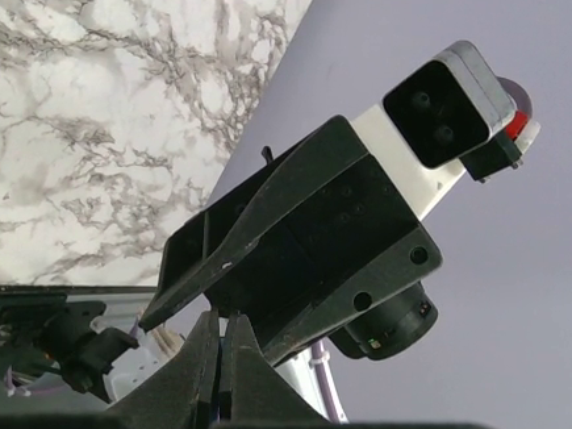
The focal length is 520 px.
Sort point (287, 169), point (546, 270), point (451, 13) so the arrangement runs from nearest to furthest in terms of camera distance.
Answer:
point (287, 169), point (546, 270), point (451, 13)

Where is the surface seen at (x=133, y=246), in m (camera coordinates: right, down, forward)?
(-0.238, 0.050, 0.785)

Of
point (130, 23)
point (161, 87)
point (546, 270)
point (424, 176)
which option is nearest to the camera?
point (424, 176)

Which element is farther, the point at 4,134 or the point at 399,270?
the point at 4,134

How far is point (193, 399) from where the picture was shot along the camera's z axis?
80mm

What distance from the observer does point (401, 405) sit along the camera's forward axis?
2.701 feet

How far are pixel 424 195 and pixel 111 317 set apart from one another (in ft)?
2.280

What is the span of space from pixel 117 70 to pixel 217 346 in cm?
55.1

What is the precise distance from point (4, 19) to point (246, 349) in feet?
1.517

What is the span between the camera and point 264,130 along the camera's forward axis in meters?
0.948

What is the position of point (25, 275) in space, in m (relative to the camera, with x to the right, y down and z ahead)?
(-0.321, 0.075, 0.607)

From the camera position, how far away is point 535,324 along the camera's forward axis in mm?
779

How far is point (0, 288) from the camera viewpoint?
58.0 cm

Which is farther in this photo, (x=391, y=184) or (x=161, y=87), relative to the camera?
(x=161, y=87)

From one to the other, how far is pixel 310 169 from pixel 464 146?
0.070m

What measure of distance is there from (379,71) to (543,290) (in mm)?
433

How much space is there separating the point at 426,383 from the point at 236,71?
1.879 feet

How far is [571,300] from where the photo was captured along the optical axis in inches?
30.26

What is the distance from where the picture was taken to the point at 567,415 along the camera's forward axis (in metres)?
0.751

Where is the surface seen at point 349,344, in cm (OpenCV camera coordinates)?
(4.4, 9.1, 36.0)

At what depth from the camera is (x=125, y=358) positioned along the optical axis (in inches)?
25.64

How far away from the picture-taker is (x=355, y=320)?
32.0 cm

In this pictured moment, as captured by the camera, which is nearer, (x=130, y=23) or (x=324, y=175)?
(x=324, y=175)
